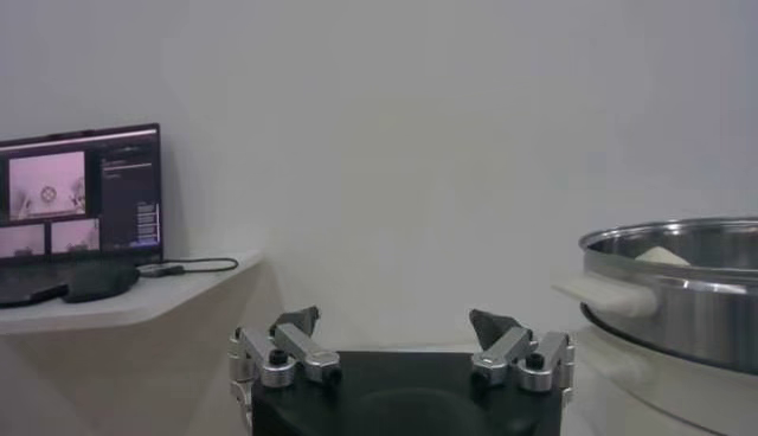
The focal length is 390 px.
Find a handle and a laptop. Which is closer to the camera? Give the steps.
Handle: at (617, 297), depth ≈ 31.5 cm
Laptop: at (79, 178), depth ≈ 71.2 cm
Compare the depths: 31.5 < 71.2
Closer: handle
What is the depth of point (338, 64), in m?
0.690
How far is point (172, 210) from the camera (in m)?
0.741
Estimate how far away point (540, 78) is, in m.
0.658
